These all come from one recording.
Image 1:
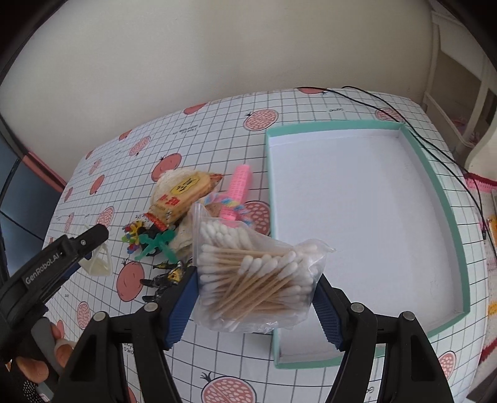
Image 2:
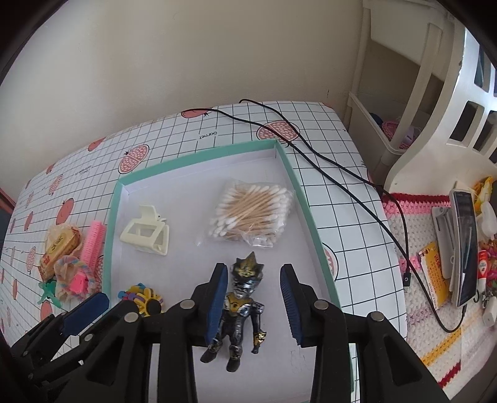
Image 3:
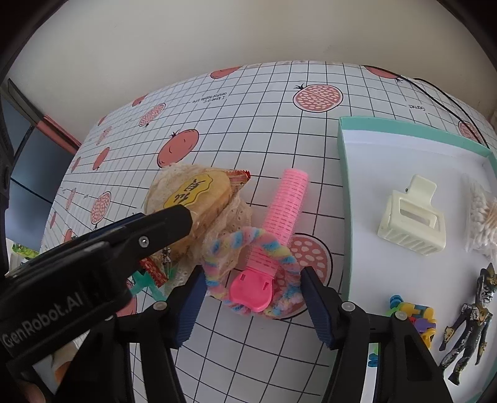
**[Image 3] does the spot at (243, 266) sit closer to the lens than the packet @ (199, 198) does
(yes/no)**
no

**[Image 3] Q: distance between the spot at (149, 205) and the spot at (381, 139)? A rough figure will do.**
about 9 inches

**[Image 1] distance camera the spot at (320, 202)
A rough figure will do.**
about 9 inches

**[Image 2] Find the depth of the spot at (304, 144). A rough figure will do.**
about 10 inches

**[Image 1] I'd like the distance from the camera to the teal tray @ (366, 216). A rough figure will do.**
about 8 inches

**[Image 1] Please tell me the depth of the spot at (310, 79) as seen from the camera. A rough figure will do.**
about 15 inches

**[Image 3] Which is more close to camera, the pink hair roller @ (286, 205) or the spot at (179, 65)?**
the pink hair roller @ (286, 205)

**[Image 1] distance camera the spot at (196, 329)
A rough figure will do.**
about 7 inches

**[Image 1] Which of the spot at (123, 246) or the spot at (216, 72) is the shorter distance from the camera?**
the spot at (123, 246)

